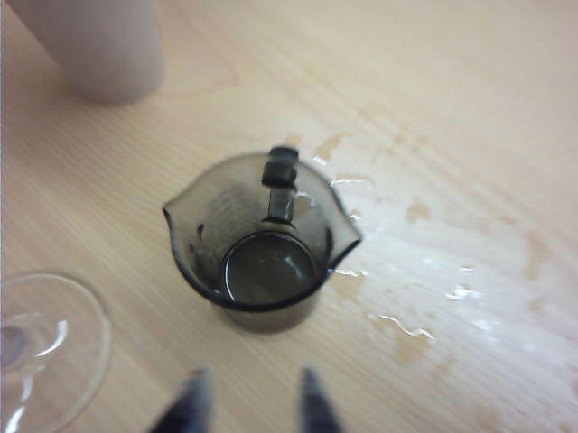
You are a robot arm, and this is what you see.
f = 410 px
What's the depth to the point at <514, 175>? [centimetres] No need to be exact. 22 centimetres.
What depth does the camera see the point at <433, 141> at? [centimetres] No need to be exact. 23 centimetres.
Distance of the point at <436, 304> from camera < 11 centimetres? No.
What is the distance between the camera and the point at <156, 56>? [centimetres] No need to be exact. 23 centimetres.
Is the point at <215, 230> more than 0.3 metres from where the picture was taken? No.
